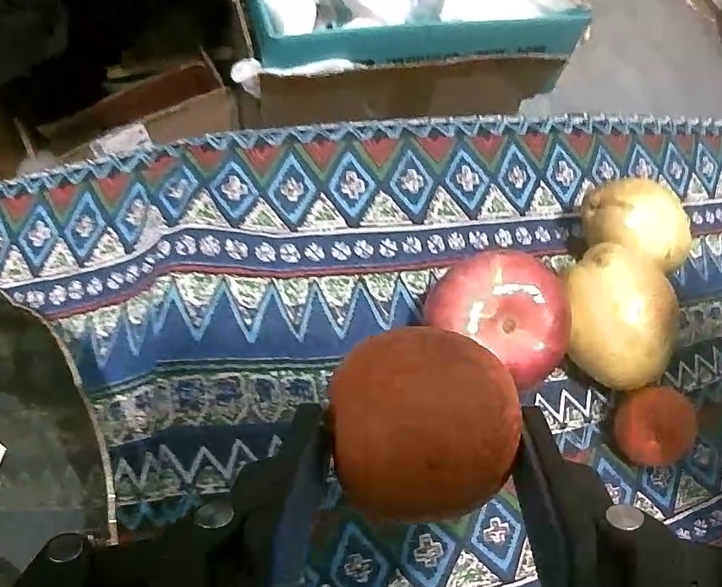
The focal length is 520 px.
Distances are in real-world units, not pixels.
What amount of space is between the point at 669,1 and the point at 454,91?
4.328 feet

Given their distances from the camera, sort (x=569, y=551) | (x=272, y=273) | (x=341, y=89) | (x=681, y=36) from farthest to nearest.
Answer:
(x=681, y=36)
(x=341, y=89)
(x=272, y=273)
(x=569, y=551)

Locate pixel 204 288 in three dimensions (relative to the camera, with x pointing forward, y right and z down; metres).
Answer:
(0.251, -0.079, -0.002)

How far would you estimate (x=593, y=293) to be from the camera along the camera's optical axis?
0.787ft

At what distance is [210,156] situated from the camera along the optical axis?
29.2cm

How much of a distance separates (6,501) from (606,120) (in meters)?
0.467

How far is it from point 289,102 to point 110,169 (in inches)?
8.86

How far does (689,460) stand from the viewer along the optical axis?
25.5 cm

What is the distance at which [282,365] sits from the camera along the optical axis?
0.822 feet

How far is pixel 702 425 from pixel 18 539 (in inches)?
15.90

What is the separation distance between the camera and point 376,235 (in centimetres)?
29.7

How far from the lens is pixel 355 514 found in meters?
0.225

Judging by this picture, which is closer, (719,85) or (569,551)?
(569,551)

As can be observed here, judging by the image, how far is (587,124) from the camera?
0.334 metres

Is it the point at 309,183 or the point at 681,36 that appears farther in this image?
the point at 681,36

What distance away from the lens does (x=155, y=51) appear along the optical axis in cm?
69.6

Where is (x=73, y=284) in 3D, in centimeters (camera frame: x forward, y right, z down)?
(27.2, -17.0, -0.4)

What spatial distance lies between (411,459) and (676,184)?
0.352 m

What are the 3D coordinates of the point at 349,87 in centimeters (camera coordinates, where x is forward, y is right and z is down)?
(46.9, -1.4, -19.6)

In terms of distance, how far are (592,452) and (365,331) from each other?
5.59 inches

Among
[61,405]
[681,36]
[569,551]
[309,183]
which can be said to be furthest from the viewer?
[681,36]

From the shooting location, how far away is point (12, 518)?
0.214m
